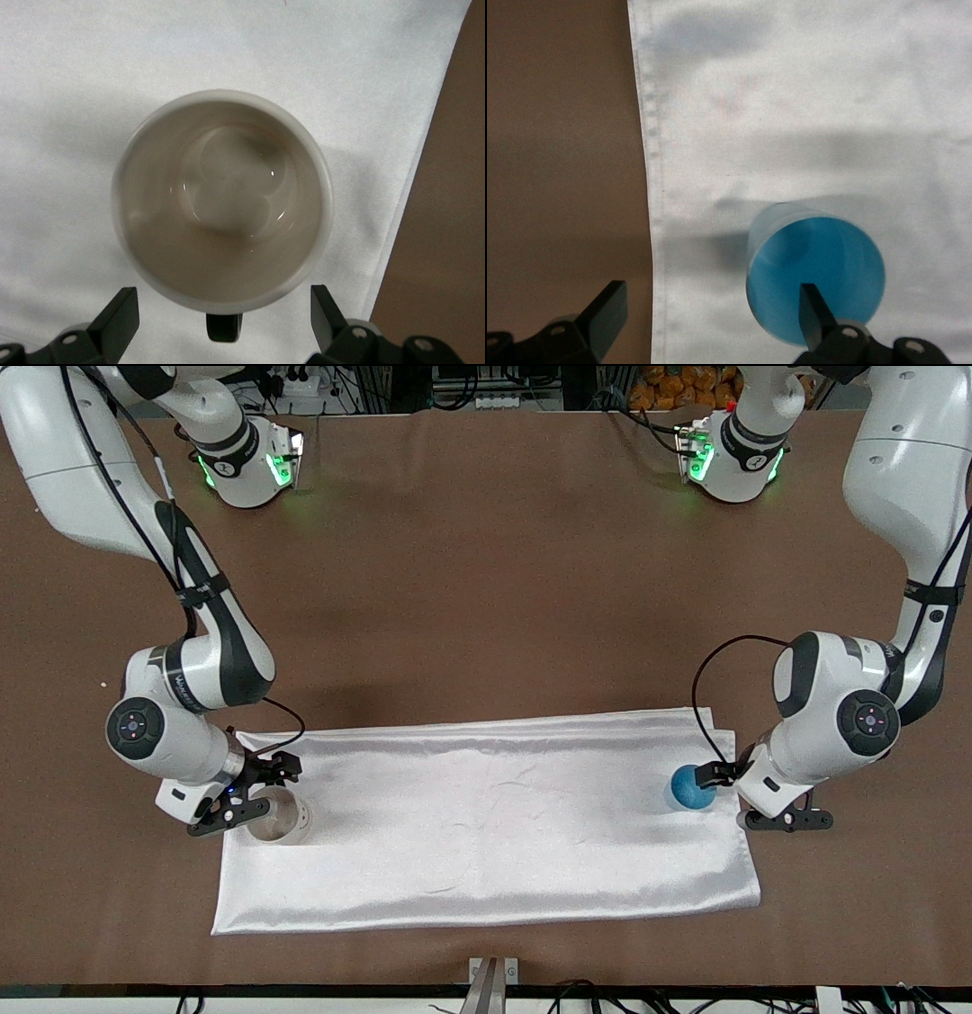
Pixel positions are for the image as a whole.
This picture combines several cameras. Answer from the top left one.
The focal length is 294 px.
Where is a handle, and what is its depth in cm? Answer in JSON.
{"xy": [225, 326], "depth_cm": 15.3}
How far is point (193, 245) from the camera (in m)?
0.178
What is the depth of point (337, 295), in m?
0.202
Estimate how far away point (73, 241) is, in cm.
21.4
